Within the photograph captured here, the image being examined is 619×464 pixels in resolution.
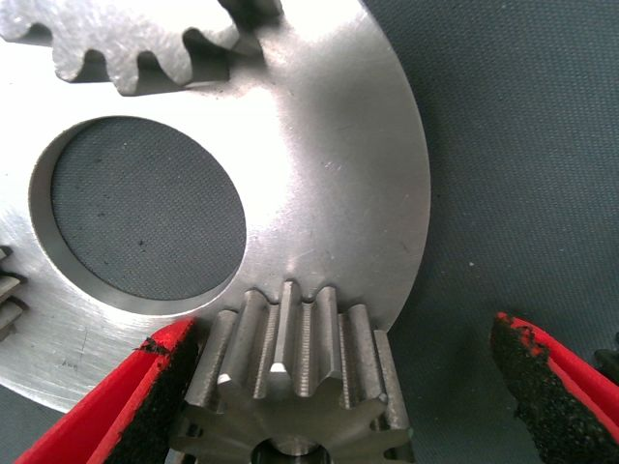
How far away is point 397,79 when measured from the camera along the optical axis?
0.252ft

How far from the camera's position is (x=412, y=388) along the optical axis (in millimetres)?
119

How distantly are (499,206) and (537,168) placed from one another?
1.3 cm

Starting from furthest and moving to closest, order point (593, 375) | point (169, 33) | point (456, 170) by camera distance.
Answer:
point (456, 170)
point (593, 375)
point (169, 33)

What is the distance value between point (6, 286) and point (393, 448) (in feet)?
0.32

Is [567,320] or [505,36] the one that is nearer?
[505,36]

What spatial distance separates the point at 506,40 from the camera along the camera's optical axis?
3.22 inches

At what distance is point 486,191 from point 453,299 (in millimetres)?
32

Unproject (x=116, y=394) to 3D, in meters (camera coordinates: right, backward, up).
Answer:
(-0.038, -0.070, -0.032)

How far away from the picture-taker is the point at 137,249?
0.10 metres

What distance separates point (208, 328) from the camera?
0.10 metres

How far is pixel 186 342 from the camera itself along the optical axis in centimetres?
9.3

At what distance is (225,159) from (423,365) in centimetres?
8.6

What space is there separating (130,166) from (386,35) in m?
0.07

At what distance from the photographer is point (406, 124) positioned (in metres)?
0.08

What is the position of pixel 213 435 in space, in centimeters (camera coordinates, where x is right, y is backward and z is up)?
(-2.1, -7.5, -4.2)

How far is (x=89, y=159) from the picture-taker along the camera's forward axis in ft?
0.29

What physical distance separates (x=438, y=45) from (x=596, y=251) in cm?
7.2

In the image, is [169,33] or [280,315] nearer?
[169,33]

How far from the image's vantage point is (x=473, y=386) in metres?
0.12

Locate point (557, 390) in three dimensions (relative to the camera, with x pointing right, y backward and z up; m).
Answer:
(0.049, -0.074, -0.033)

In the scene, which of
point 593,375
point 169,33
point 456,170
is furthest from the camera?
point 456,170
